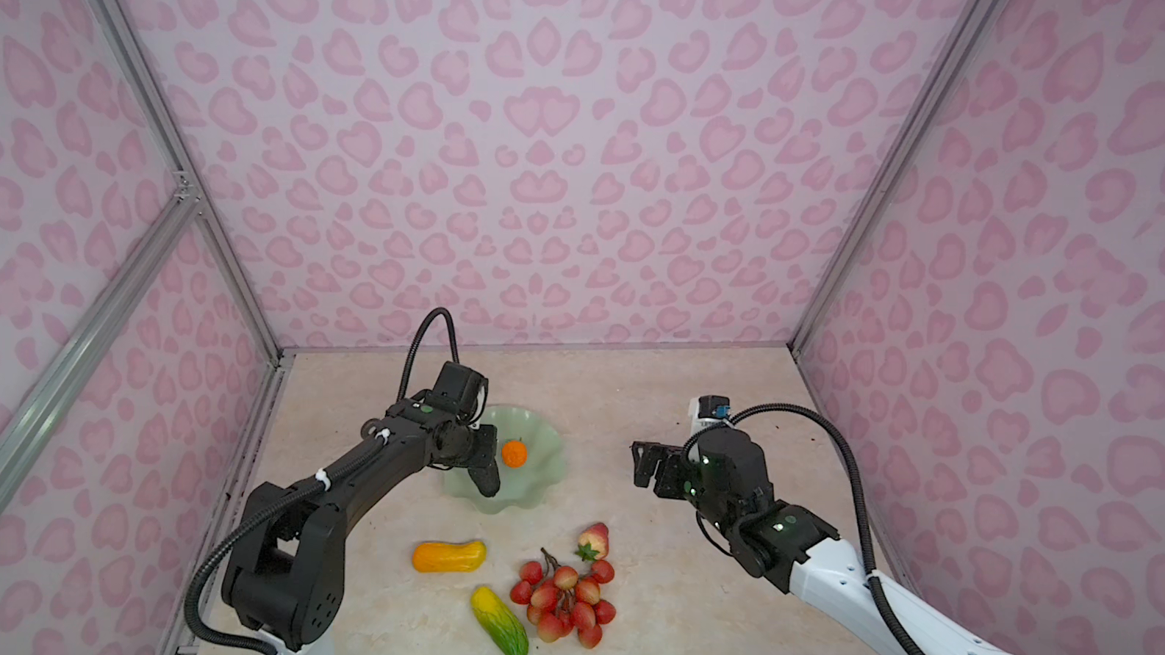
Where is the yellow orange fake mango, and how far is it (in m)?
(467, 556), 0.888 m
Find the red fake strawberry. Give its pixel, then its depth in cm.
(593, 541), 88.8 cm
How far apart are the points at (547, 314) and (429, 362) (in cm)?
28.0
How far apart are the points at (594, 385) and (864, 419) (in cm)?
52.2
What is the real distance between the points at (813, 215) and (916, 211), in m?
0.159
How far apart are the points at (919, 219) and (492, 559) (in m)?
0.915
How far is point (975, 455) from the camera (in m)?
0.824
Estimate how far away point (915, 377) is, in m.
0.938
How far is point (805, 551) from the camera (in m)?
0.548
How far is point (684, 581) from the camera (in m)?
0.898
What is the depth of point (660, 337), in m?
1.258
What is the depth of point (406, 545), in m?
0.924
